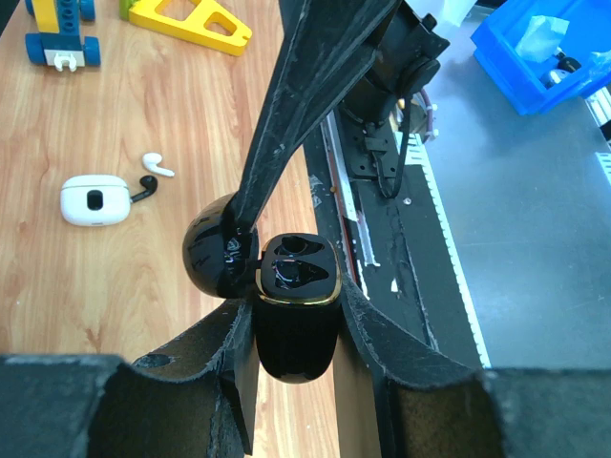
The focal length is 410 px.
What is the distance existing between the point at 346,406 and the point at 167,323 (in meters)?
0.268

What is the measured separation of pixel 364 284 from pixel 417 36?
0.241 meters

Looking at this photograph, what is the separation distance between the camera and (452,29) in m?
0.388

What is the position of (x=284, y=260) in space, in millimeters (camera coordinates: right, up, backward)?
(-6, -9, -116)

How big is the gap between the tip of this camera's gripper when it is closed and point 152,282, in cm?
23.9

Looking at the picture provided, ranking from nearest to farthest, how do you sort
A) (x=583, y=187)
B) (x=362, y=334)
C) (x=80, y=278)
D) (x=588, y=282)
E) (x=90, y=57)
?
(x=362, y=334)
(x=80, y=278)
(x=90, y=57)
(x=588, y=282)
(x=583, y=187)

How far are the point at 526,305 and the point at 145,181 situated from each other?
432 mm

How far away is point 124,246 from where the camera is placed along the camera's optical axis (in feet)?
1.161

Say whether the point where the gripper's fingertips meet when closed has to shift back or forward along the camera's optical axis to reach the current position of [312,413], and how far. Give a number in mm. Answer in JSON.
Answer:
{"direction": "forward", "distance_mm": 198}

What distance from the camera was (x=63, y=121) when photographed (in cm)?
38.3

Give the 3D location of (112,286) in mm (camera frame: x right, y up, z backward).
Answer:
(-159, -48, -337)

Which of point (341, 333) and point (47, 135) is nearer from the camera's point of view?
point (341, 333)

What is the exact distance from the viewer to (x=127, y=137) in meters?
0.399

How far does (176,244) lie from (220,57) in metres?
0.242

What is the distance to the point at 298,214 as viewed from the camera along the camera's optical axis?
1.398 ft

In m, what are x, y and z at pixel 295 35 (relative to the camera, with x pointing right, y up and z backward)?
(-0.002, 0.042, -0.090)

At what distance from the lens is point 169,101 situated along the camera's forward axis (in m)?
0.432

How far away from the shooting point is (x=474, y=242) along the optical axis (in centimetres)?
48.9

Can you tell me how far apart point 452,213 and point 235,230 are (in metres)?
0.436

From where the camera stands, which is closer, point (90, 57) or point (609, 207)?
point (90, 57)

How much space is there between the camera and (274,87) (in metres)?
0.095

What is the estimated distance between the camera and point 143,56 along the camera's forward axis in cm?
44.6

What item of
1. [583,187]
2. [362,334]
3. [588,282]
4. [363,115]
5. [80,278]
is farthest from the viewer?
[583,187]

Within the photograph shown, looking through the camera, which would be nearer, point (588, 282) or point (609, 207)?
point (588, 282)

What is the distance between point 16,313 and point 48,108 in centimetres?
19.5

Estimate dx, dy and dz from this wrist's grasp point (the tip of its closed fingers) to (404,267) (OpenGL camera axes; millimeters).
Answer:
(108, -22, -291)

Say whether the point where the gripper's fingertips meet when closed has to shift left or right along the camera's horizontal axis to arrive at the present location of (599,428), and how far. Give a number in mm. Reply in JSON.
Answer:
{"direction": "right", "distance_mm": 25}
